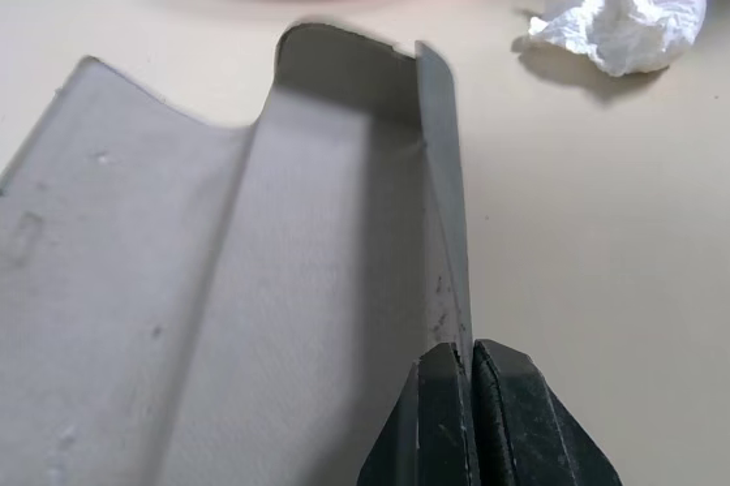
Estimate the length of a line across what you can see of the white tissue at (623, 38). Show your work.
Real size: about 6.1 cm
Endpoints: (529, 38), (695, 38)
Size in the image = 695 - 529 = 166 px
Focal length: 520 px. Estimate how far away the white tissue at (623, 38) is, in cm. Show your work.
Distance from the camera = focal length * real size / size in the image = 520 * 6.1 / 166 = 19.1 cm
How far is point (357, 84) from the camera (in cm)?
16.3
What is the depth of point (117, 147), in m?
0.16
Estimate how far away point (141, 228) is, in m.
0.14
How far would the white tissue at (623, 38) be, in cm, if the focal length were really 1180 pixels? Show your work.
Distance from the camera = focal length * real size / size in the image = 1180 * 6.1 / 166 = 43.4 cm
